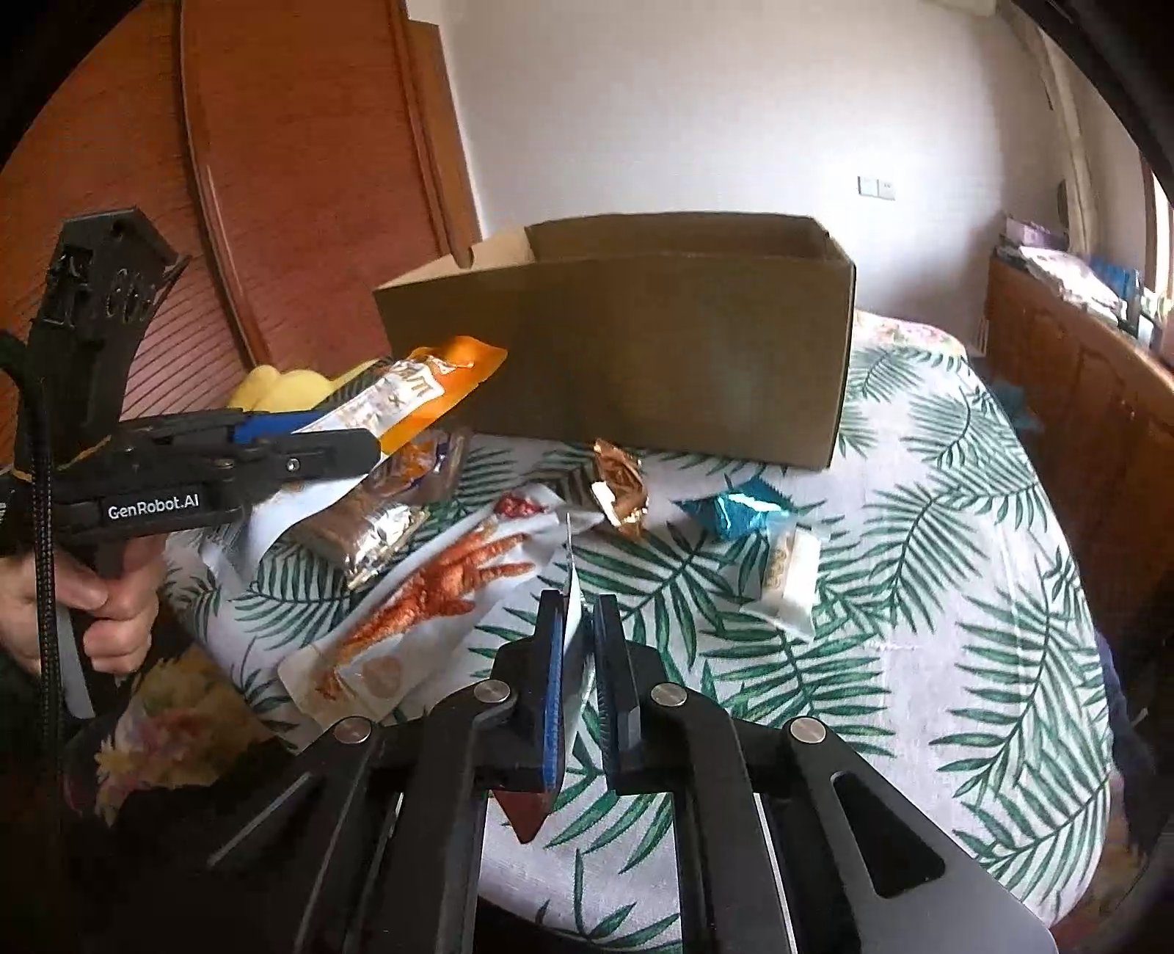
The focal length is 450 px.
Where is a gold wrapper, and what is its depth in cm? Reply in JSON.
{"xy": [621, 494], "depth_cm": 22.4}
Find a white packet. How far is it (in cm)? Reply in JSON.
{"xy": [405, 630], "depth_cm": 18.1}
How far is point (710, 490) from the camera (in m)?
0.242
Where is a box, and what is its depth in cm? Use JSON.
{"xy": [703, 332], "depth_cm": 21.4}
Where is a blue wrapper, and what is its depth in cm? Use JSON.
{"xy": [743, 508], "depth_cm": 20.5}
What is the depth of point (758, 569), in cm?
19.5
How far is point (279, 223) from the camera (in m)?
0.704
